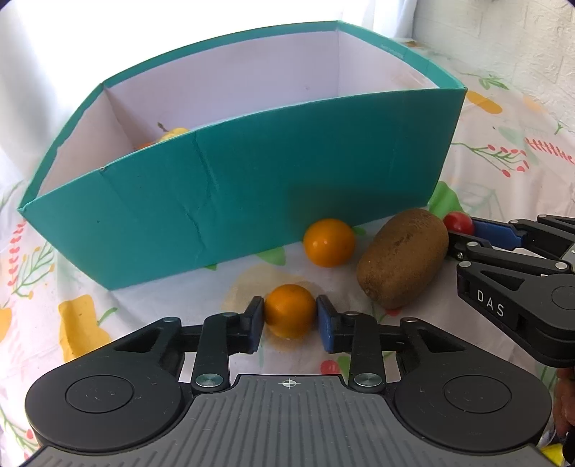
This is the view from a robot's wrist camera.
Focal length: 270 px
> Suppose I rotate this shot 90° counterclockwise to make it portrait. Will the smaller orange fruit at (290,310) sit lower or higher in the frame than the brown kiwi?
lower
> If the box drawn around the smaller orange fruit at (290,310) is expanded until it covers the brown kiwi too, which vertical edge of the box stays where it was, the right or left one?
left
